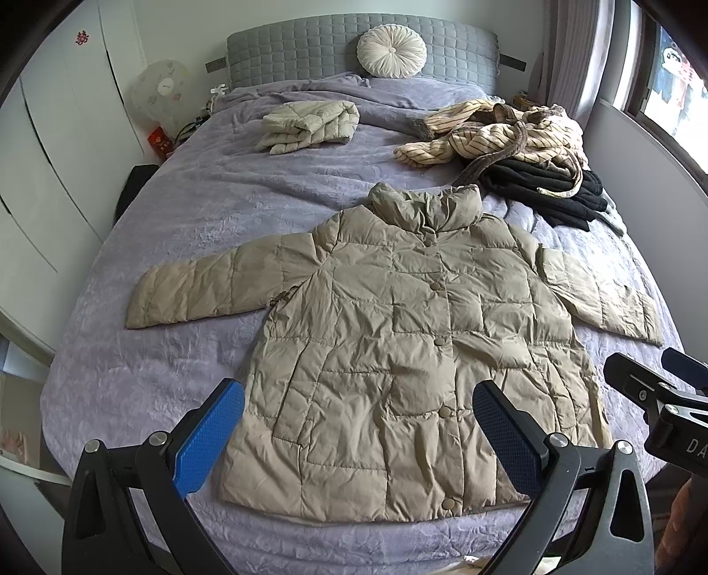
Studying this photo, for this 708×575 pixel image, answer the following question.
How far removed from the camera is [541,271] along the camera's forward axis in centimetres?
44.4

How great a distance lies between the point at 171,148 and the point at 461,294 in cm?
243.5

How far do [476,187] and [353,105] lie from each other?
0.594 m

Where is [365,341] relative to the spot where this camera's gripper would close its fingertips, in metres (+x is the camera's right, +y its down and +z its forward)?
(0.010, 0.024, 0.262)

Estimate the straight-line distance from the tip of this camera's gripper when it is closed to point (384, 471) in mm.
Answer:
231

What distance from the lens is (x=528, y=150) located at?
566mm

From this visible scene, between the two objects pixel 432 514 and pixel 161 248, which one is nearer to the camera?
pixel 432 514

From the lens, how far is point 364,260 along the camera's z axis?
1.623 feet

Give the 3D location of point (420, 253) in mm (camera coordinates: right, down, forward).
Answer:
(117, -90, 502)

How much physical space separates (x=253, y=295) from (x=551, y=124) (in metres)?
0.902

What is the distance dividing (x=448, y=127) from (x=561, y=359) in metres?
0.756

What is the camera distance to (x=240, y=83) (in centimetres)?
121.8

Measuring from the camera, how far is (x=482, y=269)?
0.471 m

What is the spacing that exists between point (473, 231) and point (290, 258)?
366 mm

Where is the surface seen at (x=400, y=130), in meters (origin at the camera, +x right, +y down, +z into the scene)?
(0.154, -0.623, 0.851)

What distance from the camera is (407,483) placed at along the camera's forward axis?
0.269m

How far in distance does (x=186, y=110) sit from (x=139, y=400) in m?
2.215

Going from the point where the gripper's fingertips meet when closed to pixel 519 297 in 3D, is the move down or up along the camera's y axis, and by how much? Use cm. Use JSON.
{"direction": "up", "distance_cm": 4.0}

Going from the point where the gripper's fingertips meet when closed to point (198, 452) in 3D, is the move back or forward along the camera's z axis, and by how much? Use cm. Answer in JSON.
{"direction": "back", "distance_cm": 6.0}

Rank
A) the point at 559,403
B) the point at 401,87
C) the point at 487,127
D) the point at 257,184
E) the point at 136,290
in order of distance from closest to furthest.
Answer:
1. the point at 559,403
2. the point at 136,290
3. the point at 487,127
4. the point at 257,184
5. the point at 401,87

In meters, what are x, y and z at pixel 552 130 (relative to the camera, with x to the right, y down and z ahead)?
(0.557, -0.491, 0.518)

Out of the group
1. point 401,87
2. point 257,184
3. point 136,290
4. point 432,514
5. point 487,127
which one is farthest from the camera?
point 401,87

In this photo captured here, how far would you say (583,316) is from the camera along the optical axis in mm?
397

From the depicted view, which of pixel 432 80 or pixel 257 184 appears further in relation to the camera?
pixel 432 80

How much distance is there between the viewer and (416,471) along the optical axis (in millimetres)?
278

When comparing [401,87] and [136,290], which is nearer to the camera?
[136,290]

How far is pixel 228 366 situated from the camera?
40.2cm
